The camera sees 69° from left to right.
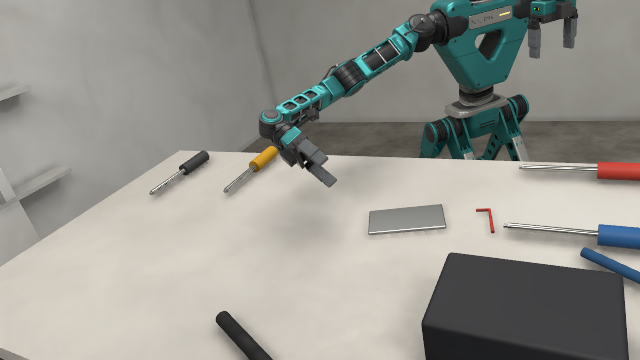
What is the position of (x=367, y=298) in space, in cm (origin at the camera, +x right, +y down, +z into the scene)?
(9.3, 23.2, 91.2)

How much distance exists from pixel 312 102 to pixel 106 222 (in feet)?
2.443

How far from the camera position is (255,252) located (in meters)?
1.129

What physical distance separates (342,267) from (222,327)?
0.280m

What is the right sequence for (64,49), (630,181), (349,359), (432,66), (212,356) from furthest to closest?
(432,66), (64,49), (630,181), (212,356), (349,359)

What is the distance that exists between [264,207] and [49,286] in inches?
22.67

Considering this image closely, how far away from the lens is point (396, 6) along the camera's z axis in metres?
3.357

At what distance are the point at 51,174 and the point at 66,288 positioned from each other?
1508mm

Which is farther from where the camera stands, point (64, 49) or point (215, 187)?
point (64, 49)

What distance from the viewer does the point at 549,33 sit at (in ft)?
9.860

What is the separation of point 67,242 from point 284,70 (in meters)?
2.950

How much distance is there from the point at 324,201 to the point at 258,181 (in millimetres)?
290

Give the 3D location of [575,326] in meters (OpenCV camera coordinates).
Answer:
(0.344, 0.197, 0.627)

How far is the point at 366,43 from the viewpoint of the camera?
11.797ft

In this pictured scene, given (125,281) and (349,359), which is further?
(125,281)

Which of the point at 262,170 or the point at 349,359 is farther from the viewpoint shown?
the point at 262,170

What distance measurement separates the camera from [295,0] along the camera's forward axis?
3686mm

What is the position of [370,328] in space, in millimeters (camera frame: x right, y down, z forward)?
(91, 268, 842)

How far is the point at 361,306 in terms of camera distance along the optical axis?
89.6 centimetres

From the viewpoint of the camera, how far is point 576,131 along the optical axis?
3.053 metres

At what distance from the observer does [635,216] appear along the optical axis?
3.196ft

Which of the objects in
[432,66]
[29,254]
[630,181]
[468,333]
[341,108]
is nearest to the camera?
[468,333]

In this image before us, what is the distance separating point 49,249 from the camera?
4.421ft
